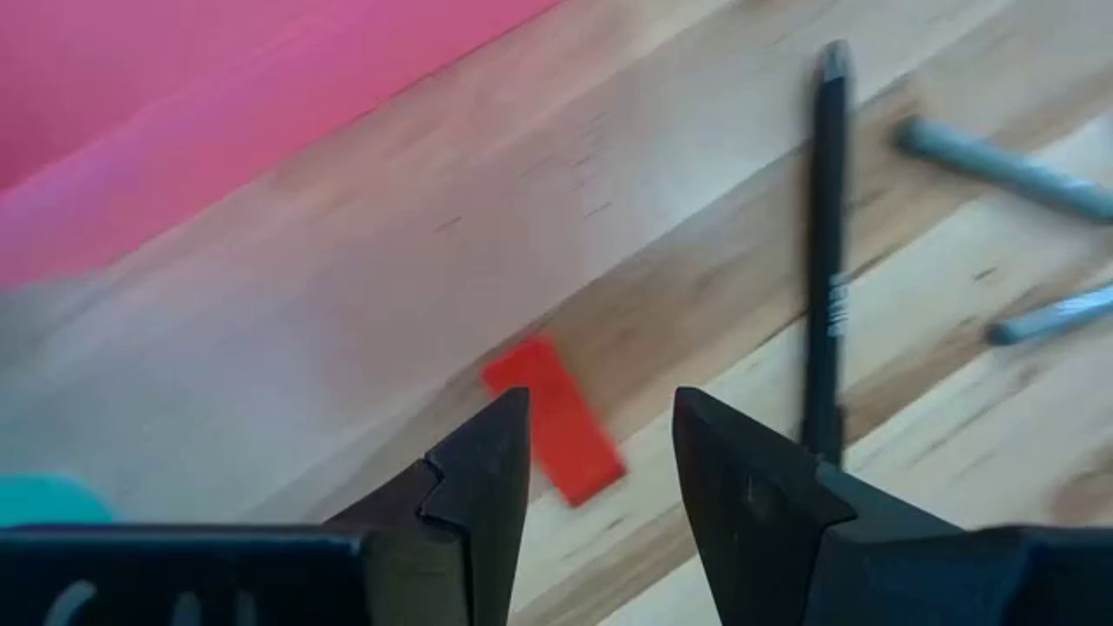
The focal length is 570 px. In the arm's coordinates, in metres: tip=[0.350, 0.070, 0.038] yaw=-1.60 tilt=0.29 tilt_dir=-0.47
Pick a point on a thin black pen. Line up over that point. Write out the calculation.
Thin black pen: at (826, 261)
Where the gripper would land: (573, 369)
Gap right in the picture ≈ 0.073 m
Gap up in the picture ≈ 0.031 m
Picture right, in the arm's axes = (cos(yaw), sin(yaw)) = (cos(-1.60), sin(-1.60)) = (-0.029, -1.000)
Picture up, in the arm's axes = (-sin(yaw), cos(yaw)) = (1.000, -0.029)
Move = gap right × picture right + gap up × picture up = 0.073 × (-0.029, -1.000) + 0.031 × (1.000, -0.029) = (0.029, -0.074) m
New position = tip + move = (0.350, 0.070) + (0.029, -0.074) = (0.379, -0.004) m
Distance to move = √(0.029² + (-0.074)²) = 0.079 m
Lined up before the move (within 0.02 m)? 0.079 ≥ 0.02, so no
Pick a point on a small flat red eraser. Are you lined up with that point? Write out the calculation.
Small flat red eraser: at (555, 419)
Where the gripper would land: (573, 369)
Gap right in the picture ≈ -0.006 m
Gap up in the picture ≈ -0.014 m
Picture right, in the arm's axes = (cos(yaw), sin(yaw)) = (cos(-1.60), sin(-1.60)) = (-0.029, -1.000)
Picture up, in the arm's axes = (-sin(yaw), cos(yaw)) = (1.000, -0.029)
Move = gap right × picture right + gap up × picture up = -0.006 × (-0.029, -1.000) + (-0.014) × (1.000, -0.029) = (-0.014, 0.006) m
New position = tip + move = (0.350, 0.070) + (-0.014, 0.006) = (0.336, 0.076) m
Distance to move = √((-0.014)² + 0.006²) = 0.015 m
Lined up (within 0.02 m)? 0.015 < 0.02, so yes
